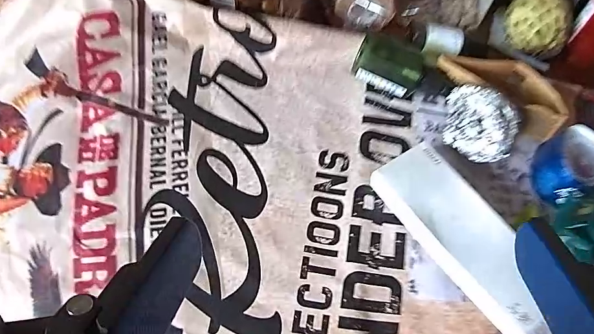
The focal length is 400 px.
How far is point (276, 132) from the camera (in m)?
0.291
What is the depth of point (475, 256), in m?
0.235
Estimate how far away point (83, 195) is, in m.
0.235
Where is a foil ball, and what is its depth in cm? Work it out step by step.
Pixel: (481, 128)
Edges: (477, 162), (486, 87)
Size in the image = √((486 − 477)² + (162 − 87)²) = 76 px
Actual size ≈ 5.6 cm
Distance from the camera = focal length × actual size / size in the image = 400 × 5.6 / 76 = 29.5 cm
